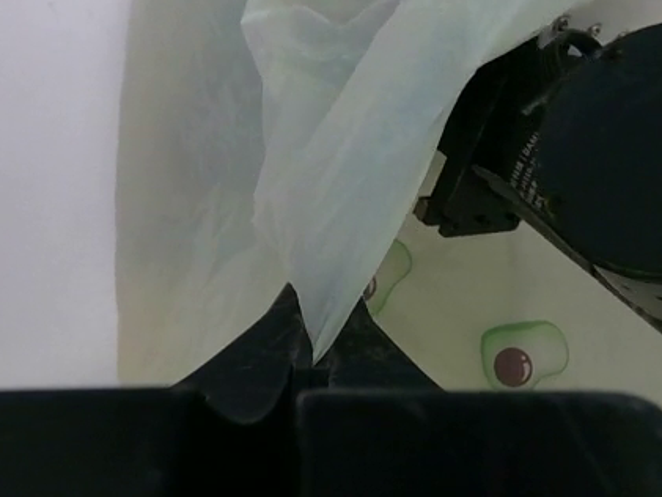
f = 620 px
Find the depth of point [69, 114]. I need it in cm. 37.8 centimetres
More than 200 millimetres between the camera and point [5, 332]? yes
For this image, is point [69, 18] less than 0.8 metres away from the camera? yes
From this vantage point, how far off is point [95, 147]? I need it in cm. 37.7 centimetres
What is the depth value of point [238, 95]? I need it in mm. 356 millimetres
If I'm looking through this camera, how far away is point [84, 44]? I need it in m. 0.380 metres
